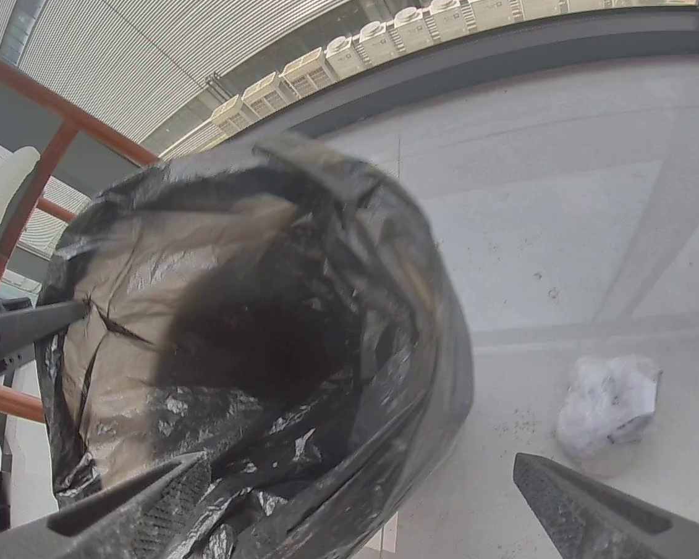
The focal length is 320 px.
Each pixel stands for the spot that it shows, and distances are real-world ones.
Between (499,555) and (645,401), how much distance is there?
0.719 feet

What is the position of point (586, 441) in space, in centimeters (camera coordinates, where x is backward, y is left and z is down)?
(-21.5, -20.5, 13.7)

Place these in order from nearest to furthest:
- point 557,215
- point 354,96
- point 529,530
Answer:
1. point 529,530
2. point 557,215
3. point 354,96

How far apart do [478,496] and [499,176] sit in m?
0.40

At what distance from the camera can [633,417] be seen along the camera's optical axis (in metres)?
0.18

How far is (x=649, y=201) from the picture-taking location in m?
0.29

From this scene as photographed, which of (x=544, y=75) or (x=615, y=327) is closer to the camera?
(x=615, y=327)

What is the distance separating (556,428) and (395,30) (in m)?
0.66

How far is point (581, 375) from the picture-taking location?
0.843 ft

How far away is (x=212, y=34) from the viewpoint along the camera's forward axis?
52.5 centimetres

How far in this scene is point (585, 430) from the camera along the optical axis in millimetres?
219

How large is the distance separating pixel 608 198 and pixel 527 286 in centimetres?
15.9

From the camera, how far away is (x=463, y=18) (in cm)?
45.5

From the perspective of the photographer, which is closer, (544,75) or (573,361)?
(573,361)

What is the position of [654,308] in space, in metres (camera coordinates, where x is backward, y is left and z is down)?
(-0.257, -0.324, 0.025)

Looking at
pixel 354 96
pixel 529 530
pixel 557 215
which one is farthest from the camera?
pixel 354 96

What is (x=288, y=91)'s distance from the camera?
65.2cm

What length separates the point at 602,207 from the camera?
0.33 meters

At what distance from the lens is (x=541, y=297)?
331 mm

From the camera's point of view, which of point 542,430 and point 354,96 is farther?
point 354,96

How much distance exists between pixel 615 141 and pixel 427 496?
515mm

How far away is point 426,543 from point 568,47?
728 millimetres

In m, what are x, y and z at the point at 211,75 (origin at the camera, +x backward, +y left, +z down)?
(-0.612, 0.303, -0.447)
